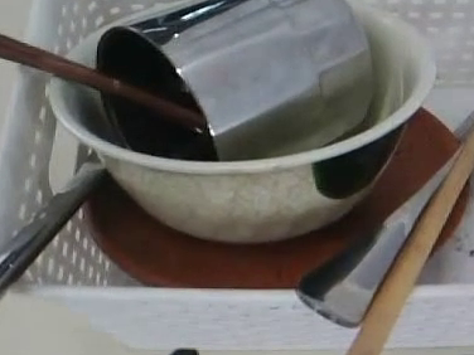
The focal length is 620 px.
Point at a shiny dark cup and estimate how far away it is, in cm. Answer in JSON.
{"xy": [251, 53], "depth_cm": 19.2}
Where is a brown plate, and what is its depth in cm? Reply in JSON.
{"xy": [226, 261], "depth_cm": 21.0}
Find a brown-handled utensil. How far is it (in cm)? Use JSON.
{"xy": [24, 53], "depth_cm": 19.5}
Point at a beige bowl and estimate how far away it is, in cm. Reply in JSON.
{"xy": [251, 191], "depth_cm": 17.5}
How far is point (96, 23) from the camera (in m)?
0.252
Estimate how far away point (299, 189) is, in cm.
17.9
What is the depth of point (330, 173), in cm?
17.7
